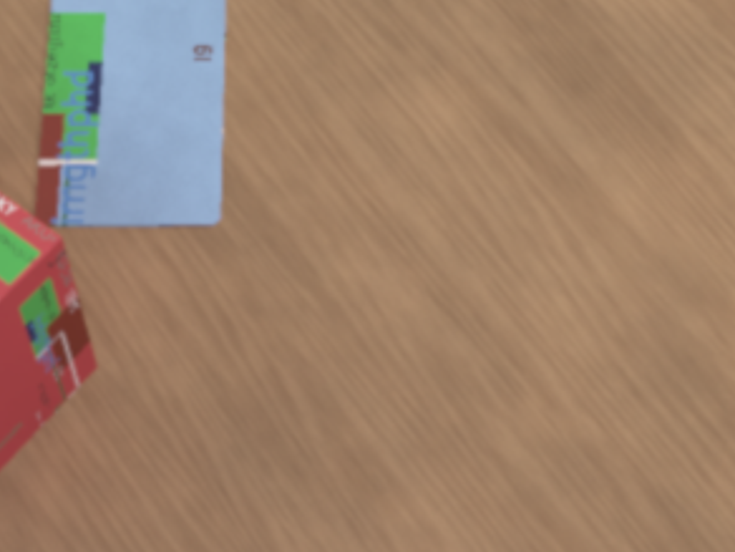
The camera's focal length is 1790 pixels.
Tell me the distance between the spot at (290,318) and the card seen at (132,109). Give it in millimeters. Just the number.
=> 86
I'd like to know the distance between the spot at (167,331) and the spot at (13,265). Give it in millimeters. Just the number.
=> 84
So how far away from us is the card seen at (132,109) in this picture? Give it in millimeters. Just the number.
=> 546
